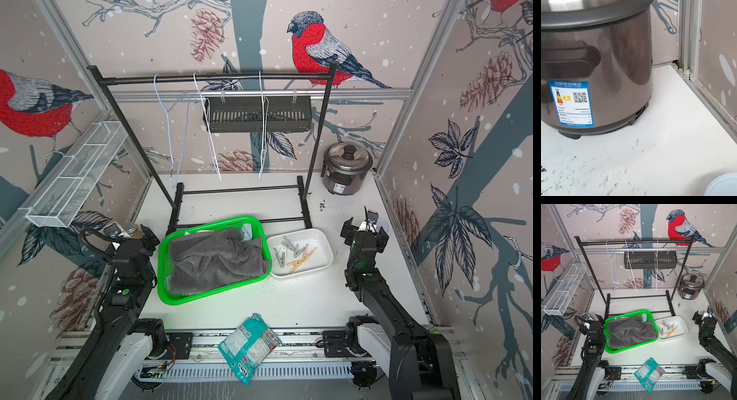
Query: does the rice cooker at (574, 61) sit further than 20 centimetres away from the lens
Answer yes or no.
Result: yes
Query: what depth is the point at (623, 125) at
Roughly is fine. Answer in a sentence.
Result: Measured from the camera, the point at (623, 125) is 37 centimetres away.
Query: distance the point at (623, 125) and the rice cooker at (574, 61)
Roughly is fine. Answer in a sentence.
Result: The straight-line distance between the point at (623, 125) and the rice cooker at (574, 61) is 13 centimetres.
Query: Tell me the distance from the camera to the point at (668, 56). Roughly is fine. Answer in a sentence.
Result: From the viewpoint of this photo, the point at (668, 56) is 59 centimetres away.
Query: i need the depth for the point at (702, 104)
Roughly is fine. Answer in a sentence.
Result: The point at (702, 104) sits 43 centimetres from the camera.
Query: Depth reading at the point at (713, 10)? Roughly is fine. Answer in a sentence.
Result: From the viewpoint of this photo, the point at (713, 10) is 45 centimetres away.
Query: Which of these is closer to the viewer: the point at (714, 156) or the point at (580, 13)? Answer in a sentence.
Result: Measured from the camera, the closer of the point at (714, 156) and the point at (580, 13) is the point at (580, 13).
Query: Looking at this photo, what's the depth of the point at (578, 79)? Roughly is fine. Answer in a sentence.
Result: The point at (578, 79) has a depth from the camera of 31 centimetres.
